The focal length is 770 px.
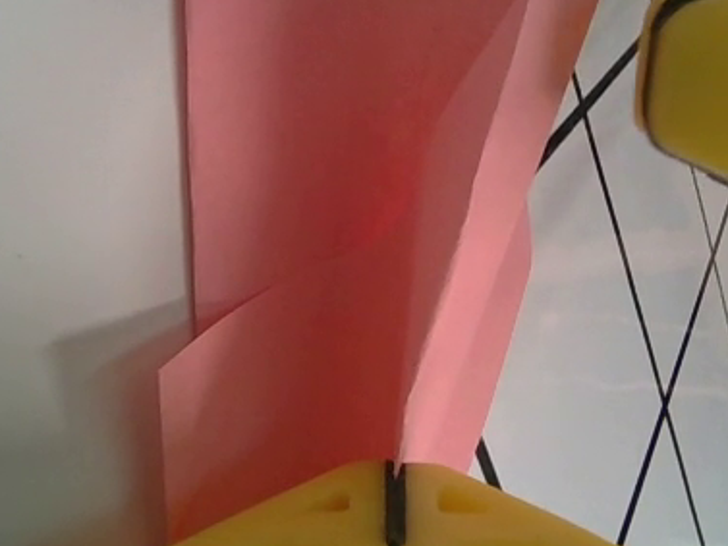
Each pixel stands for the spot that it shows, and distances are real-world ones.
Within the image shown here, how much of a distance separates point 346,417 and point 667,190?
200 millimetres

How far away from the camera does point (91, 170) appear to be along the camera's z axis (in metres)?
0.084

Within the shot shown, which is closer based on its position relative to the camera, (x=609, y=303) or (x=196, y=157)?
(x=196, y=157)

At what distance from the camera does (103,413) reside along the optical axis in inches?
3.27

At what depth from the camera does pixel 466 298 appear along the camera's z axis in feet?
0.407

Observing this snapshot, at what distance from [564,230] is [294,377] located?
10.7cm

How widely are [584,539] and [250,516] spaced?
0.108 ft

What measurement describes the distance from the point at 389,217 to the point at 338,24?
0.100ft

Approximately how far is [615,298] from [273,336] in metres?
0.140

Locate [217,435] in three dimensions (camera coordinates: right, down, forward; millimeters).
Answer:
(-18, 19, 93)

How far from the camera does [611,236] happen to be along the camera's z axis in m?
0.215

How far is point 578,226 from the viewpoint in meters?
0.195

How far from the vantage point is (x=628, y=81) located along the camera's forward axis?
0.242 meters

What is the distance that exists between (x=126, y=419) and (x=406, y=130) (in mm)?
61

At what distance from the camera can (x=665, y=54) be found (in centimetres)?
7.8

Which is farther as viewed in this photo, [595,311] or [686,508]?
[686,508]

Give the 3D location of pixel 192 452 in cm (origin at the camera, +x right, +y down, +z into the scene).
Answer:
(-2.0, 2.1, 9.1)

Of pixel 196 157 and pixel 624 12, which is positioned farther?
pixel 624 12

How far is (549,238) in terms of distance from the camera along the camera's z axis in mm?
180

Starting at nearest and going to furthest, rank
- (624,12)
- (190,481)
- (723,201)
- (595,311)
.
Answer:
1. (190,481)
2. (595,311)
3. (624,12)
4. (723,201)

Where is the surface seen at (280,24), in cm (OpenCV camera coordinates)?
(-1.2, -3.5, 10.6)

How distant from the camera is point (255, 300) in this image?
9.9 cm

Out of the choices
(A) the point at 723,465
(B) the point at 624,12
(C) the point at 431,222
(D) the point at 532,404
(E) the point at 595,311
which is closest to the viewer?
(C) the point at 431,222
